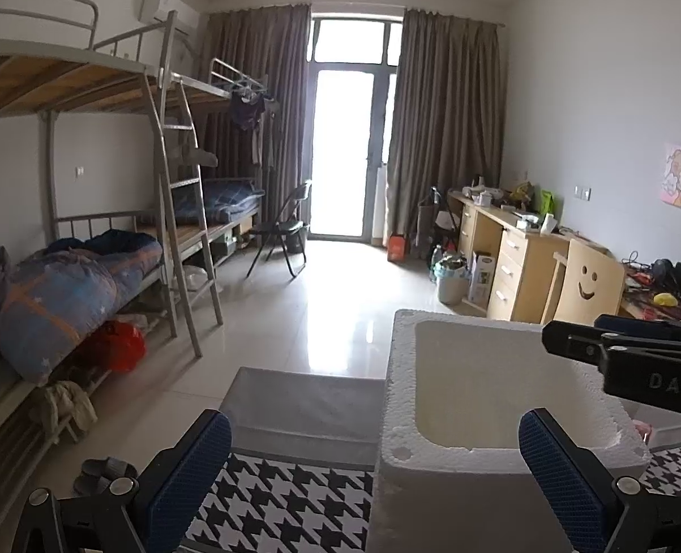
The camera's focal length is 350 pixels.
Operator: Depth to the spot at pixel column 378, row 85, please. In m, please. Answer in JSON.
Robot: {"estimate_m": 3.35}
Operator: Quick one: the spot at pixel column 358, row 288 or the spot at pixel column 537, row 552, which is farther out from the camera? Answer in JSON.
Robot: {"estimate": "spot at pixel column 358, row 288"}
Operator: When you look at this photo, can you tell me which of the two, the spot at pixel column 403, row 241 or the spot at pixel column 222, row 89, is positioned farther away from the camera that took it? Answer in JSON.
Robot: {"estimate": "spot at pixel column 403, row 241"}
